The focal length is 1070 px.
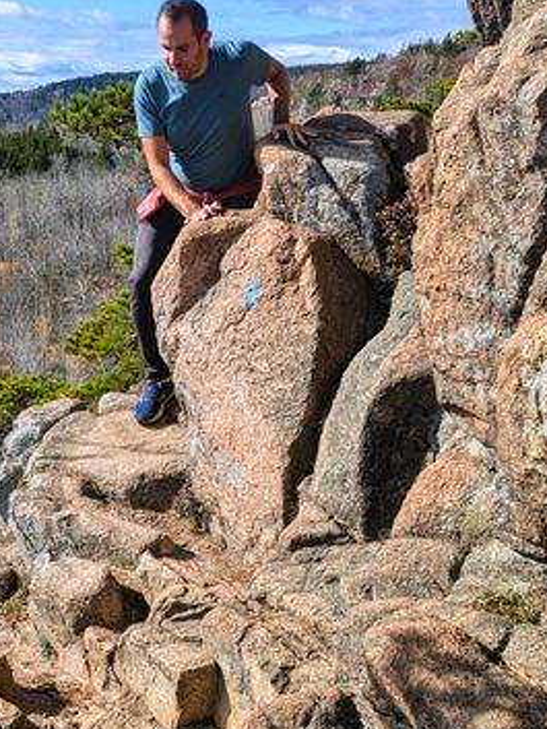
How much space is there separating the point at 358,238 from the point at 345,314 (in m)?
0.51

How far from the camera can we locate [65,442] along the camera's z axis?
9.55 m

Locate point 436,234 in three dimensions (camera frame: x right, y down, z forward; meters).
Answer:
(0.86, -0.69, 5.94)

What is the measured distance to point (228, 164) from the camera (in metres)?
7.93

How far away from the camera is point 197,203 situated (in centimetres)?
794

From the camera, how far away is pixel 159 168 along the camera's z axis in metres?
7.72

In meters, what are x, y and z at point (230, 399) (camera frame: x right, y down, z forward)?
(-0.31, 0.25, 7.51)

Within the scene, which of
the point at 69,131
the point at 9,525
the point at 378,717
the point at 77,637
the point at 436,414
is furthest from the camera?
the point at 69,131

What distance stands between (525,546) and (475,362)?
3.27 ft

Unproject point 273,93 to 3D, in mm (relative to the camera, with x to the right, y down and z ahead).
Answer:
(-19, -1928, 7915)

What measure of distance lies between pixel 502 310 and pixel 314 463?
1.93 meters

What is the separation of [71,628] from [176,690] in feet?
5.42

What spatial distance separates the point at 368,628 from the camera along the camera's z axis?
5.25m

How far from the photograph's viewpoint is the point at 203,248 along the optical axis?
790 centimetres

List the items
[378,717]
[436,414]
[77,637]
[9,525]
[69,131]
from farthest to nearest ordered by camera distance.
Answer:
[69,131]
[9,525]
[77,637]
[436,414]
[378,717]

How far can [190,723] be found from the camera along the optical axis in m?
6.29

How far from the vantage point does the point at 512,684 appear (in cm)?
454

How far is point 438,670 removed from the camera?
466cm

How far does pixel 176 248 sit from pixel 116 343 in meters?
5.33

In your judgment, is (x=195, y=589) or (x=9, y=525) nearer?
(x=195, y=589)

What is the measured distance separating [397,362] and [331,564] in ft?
4.16

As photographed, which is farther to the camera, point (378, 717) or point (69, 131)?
point (69, 131)
